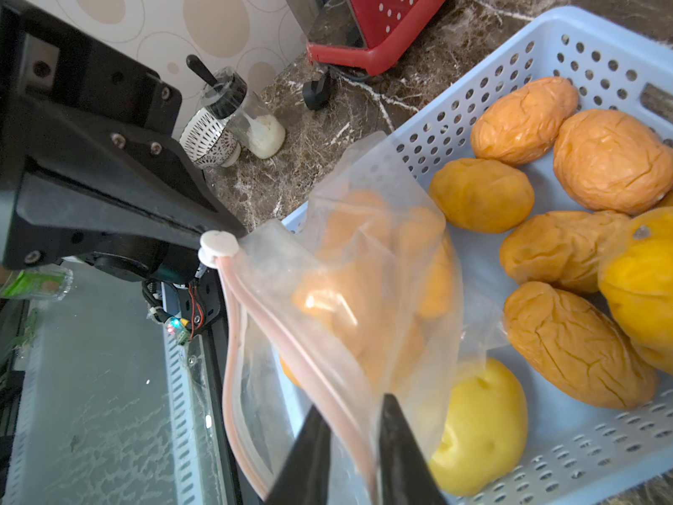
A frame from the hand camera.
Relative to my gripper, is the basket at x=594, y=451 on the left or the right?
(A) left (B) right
B
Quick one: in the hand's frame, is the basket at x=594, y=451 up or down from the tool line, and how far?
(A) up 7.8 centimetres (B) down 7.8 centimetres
B
